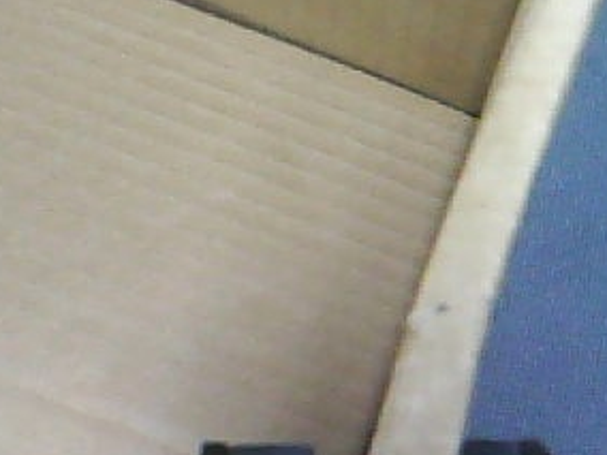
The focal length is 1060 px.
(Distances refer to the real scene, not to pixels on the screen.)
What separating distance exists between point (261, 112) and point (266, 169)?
0.065 ft

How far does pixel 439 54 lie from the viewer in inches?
12.36

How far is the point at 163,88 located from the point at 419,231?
89mm

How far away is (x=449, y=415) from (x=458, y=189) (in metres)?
0.023

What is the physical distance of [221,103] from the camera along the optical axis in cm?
32.1

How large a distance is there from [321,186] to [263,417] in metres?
0.072

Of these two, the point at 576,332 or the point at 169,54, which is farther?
the point at 576,332

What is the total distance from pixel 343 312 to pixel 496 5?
9.5cm

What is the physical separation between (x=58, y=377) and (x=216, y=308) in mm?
45

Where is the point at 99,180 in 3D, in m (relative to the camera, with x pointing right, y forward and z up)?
(-0.059, 0.309, 0.014)

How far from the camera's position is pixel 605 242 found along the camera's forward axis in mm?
428

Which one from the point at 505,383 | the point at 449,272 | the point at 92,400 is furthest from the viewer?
the point at 505,383

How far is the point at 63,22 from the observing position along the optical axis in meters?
0.332

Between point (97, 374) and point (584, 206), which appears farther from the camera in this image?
point (584, 206)

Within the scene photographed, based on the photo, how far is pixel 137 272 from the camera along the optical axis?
11.71 inches

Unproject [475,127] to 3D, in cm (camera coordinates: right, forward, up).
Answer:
(5.8, 35.2, 3.4)

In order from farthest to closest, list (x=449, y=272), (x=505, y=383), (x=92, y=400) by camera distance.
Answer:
(x=505, y=383), (x=92, y=400), (x=449, y=272)

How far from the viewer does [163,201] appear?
30.7 cm

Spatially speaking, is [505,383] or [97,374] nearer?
[97,374]

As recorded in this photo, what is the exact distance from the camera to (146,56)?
32.7 cm

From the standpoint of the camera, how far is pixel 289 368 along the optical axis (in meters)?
0.287

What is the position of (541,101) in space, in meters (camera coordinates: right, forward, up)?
(0.024, 0.104, 0.013)

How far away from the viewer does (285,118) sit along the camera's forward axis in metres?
0.320
